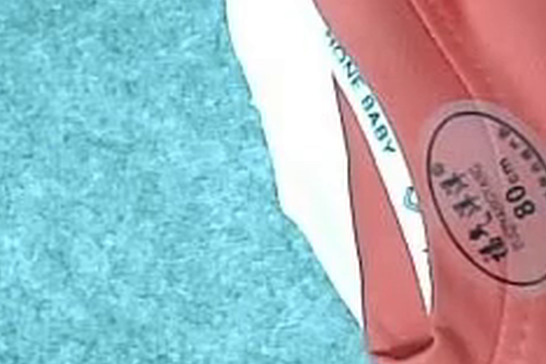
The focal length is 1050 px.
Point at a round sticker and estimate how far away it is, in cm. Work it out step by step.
Pixel: (498, 197)
Endpoints: (453, 242), (540, 154)
Size in pixels = sqrt((540 - 453)^2 + (242 - 154)^2) = 124 px
Real size ≈ 2.2 cm
Depth = focal length * real size / size in pixels = 1050 * 2.2 / 124 = 18.6 cm
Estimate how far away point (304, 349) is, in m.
0.257
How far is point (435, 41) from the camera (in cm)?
19.1
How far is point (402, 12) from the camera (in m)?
0.190
